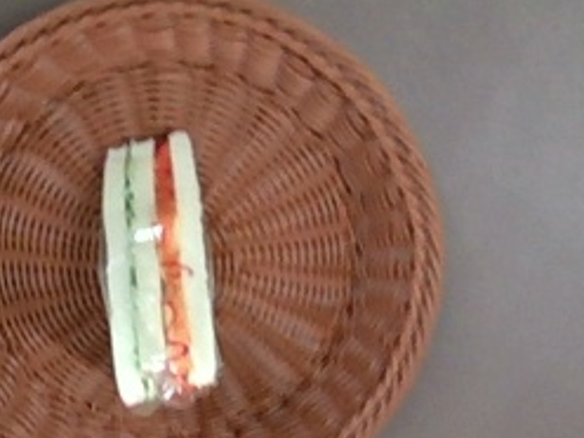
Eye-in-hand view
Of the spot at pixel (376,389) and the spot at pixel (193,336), the spot at pixel (376,389) is lower.
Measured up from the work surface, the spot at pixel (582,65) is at 0 cm.
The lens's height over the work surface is 54 cm.
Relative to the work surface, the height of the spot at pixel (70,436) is 3 cm.
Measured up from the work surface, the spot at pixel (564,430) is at 0 cm.
